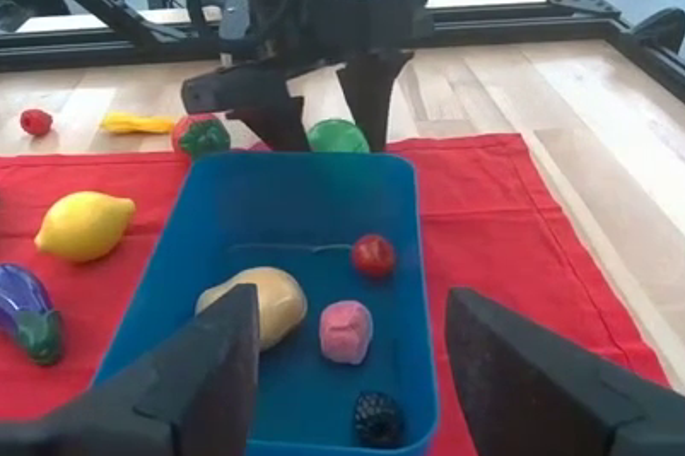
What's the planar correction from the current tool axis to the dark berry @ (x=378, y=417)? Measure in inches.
0.9 inches right, 4.2 inches down
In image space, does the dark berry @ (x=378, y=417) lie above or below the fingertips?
below
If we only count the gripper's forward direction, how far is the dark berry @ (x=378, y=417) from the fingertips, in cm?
10.3 centimetres
